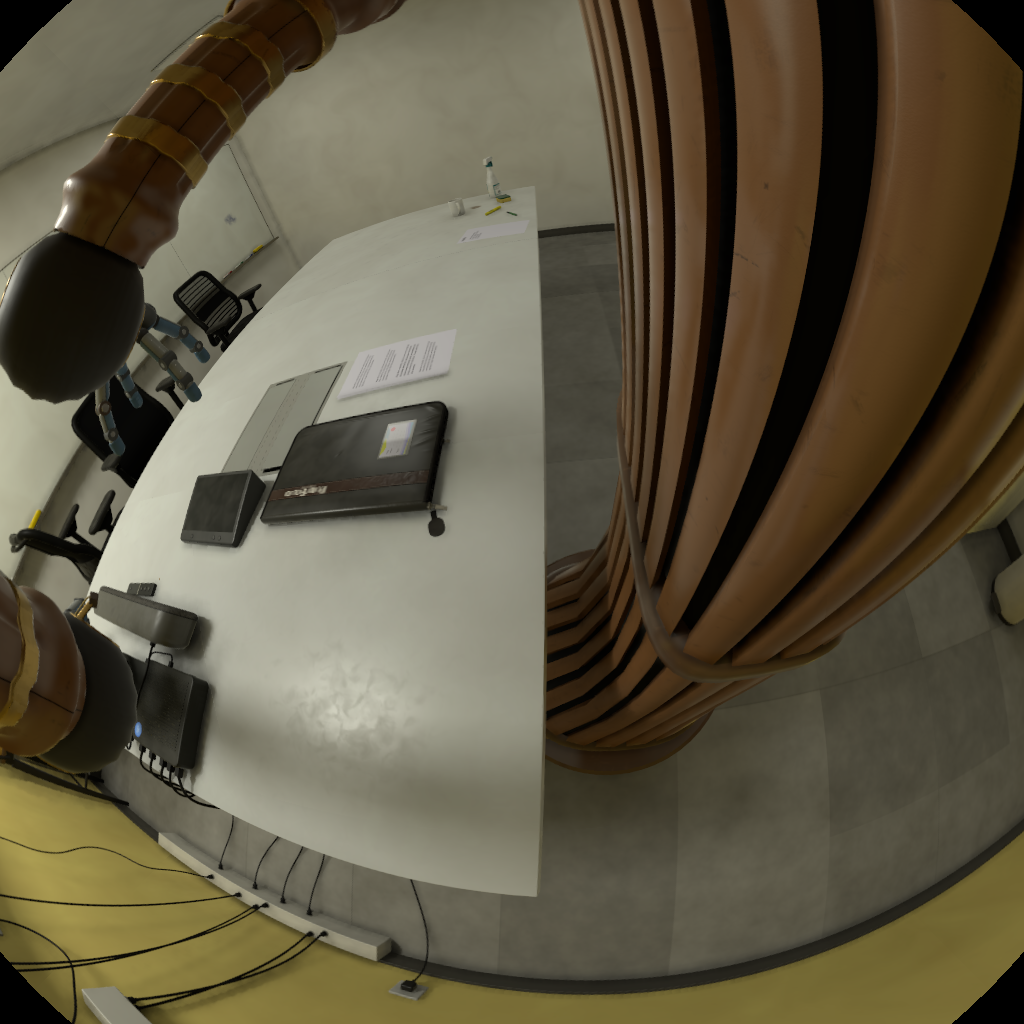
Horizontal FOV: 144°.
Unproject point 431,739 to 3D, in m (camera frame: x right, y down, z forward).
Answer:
(-0.104, 0.293, 0.461)

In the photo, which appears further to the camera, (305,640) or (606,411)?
(606,411)

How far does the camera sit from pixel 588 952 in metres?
0.652

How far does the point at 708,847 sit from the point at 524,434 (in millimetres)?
1215

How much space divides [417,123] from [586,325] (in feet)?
8.353

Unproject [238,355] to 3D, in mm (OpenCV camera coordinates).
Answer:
(-1161, -664, 1367)

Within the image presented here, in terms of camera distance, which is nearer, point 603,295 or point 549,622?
point 549,622

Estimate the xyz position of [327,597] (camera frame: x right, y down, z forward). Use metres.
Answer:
(-0.303, 0.141, 0.612)

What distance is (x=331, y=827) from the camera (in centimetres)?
40.1

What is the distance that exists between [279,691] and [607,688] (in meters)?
0.530

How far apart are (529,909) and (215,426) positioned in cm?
176.7

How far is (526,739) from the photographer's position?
0.442 meters

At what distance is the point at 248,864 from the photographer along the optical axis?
0.892 m

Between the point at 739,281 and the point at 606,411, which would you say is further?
the point at 606,411

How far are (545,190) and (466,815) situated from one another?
4089mm

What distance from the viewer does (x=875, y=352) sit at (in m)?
0.065

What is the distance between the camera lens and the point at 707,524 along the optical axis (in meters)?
0.182

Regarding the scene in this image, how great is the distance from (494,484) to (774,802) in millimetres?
1203

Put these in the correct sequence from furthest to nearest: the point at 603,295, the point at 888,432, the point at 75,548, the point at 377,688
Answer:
the point at 603,295 → the point at 75,548 → the point at 377,688 → the point at 888,432

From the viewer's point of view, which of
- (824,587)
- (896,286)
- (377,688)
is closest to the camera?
(896,286)

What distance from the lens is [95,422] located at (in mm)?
1293

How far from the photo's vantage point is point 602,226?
122.05 inches

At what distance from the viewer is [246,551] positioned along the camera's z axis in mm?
712
